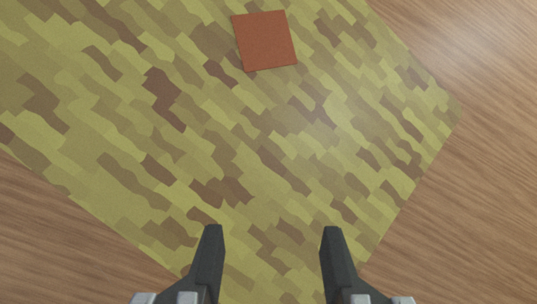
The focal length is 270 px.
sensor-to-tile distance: 32.1 cm
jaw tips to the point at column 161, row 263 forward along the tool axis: 8.2 cm
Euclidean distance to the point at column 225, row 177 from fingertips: 18.9 cm
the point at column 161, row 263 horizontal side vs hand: Left
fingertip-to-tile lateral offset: Left: 1.0 cm
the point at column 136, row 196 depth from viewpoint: 28.1 cm
